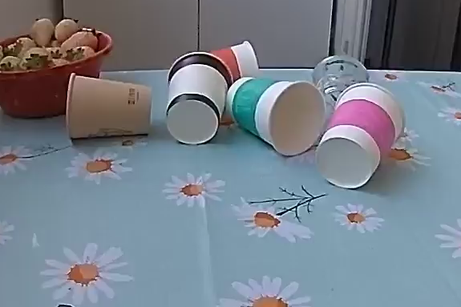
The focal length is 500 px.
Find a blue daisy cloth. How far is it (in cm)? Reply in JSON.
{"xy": [236, 250], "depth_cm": 36.7}
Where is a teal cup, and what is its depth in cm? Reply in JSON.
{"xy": [277, 114], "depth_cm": 47.1}
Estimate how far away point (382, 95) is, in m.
0.472
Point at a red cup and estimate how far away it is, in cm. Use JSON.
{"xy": [238, 58], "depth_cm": 57.9}
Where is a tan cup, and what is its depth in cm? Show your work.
Position in the image: (108, 107)
Edge pixels: (108, 78), (108, 138)
Apparent span = 138 - 78 = 60 px
True span ≈ 6.3 cm
Depth = focal length * true span / apparent span = 500 * 6.3 / 60 = 52.5 cm
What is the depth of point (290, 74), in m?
0.718
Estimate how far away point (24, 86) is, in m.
0.501
